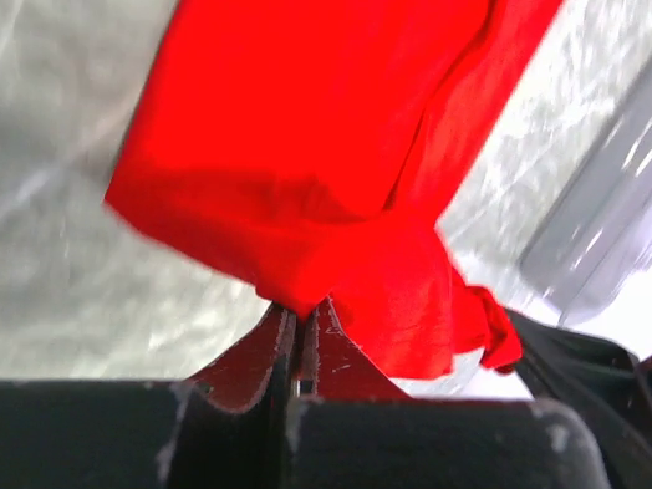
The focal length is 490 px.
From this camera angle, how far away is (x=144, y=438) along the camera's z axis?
32 millimetres

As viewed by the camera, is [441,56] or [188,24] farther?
[441,56]

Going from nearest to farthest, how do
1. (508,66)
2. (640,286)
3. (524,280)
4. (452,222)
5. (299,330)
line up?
(299,330), (508,66), (452,222), (524,280), (640,286)

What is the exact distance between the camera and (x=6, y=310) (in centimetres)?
19.5

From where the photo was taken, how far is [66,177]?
18.2 cm

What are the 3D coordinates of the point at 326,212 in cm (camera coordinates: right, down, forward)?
(0.0, -1.5, 22.2)

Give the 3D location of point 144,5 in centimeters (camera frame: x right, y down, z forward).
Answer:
(-6.3, -8.3, 16.7)

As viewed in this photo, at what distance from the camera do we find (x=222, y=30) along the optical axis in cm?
18.2

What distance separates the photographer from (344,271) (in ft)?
0.558

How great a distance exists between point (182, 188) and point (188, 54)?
0.165 ft

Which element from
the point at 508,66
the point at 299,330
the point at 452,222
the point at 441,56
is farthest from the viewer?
the point at 452,222

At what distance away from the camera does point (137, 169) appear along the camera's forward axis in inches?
7.35

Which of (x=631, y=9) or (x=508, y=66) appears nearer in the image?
(x=508, y=66)

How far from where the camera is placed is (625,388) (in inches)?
10.41

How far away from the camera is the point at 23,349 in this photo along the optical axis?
0.210 meters

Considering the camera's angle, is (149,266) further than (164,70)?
Yes

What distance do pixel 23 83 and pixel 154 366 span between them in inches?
6.64

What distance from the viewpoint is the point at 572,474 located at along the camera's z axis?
0.100 ft

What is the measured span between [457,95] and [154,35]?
0.142m

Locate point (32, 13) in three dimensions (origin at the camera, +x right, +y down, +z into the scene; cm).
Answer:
(-9.0, -7.1, 14.7)

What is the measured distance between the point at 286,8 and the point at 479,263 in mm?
408

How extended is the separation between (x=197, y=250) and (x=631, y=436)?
0.221m

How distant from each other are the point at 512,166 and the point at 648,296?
1.626ft
